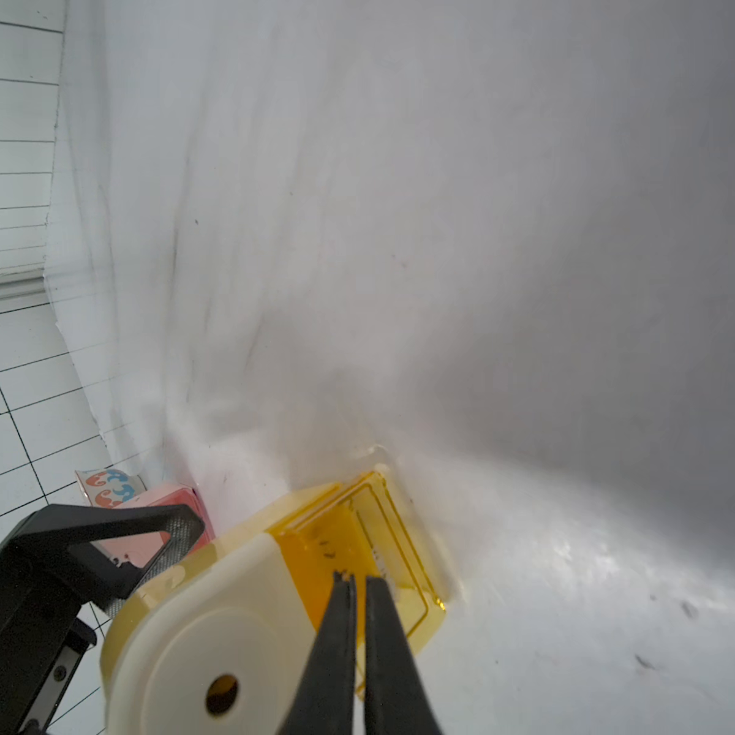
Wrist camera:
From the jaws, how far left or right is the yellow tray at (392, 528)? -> Roughly 9mm to the right for the yellow tray at (392, 528).
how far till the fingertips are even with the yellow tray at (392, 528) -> 32mm ahead.
